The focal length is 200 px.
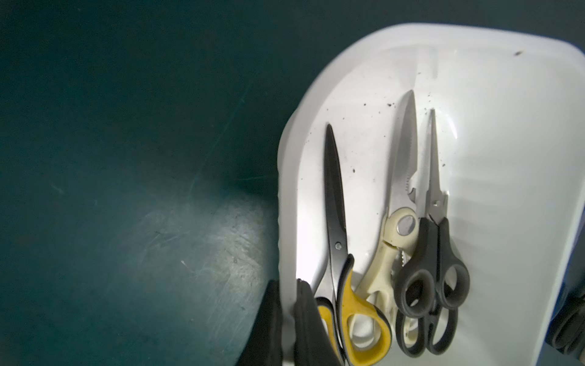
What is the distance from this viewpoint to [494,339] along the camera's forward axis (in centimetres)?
14.2

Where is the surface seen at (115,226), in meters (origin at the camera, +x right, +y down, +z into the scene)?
(-0.098, 0.025, 0.115)

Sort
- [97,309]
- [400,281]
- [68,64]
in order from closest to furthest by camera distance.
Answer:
[68,64]
[97,309]
[400,281]

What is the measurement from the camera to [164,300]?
130 mm

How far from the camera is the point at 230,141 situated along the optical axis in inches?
4.73

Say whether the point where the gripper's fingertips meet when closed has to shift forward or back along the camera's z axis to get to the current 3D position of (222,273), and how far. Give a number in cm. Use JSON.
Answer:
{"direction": "forward", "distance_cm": 4.1}

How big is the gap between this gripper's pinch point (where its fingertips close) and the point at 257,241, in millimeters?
49

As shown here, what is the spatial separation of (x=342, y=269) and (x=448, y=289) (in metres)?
0.088

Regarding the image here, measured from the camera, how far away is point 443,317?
6.51 inches

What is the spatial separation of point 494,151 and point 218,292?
20.7cm

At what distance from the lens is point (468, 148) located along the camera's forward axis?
0.483 ft

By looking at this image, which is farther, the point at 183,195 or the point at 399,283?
the point at 399,283

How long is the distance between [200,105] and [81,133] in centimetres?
5.9

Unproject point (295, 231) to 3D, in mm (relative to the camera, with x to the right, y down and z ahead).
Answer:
(2, 20, 81)

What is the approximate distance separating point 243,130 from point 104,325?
0.461ft

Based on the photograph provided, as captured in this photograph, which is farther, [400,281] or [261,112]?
[400,281]

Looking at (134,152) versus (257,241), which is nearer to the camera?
(134,152)

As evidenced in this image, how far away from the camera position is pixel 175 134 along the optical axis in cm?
11.2

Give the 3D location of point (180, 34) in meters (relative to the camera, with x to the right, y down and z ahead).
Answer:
(-0.056, -0.068, 0.104)

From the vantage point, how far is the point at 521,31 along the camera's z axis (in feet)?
0.514

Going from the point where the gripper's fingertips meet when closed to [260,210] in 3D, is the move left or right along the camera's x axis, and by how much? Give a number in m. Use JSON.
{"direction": "left", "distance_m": 0.020}

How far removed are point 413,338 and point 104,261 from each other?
22.2cm

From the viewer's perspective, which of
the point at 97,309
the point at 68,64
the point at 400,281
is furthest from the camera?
the point at 400,281

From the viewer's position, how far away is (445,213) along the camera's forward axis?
0.528ft

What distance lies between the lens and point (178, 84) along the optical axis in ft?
0.355

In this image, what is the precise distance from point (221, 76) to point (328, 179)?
0.287ft

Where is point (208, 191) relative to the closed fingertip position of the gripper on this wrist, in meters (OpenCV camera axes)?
(-0.049, -0.043, 0.028)
